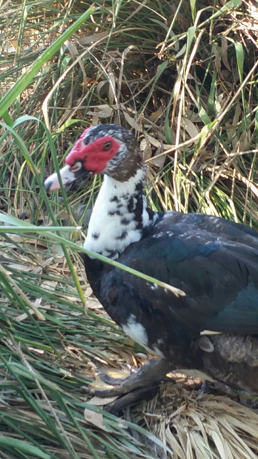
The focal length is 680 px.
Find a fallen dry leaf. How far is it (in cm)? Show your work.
Location: (101, 400)
Edges: (87, 402), (117, 398)
Size in the image = sqrt((117 - 87)**2 + (402 - 398)**2) = 30 px
Physical size ~ 4.1 cm
Distance from the camera = focal length * physical size / size in the image = 680 * 4.1 / 30 = 92.9 cm
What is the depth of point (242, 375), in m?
0.887
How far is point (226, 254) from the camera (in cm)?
90.2
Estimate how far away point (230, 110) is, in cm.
126.7
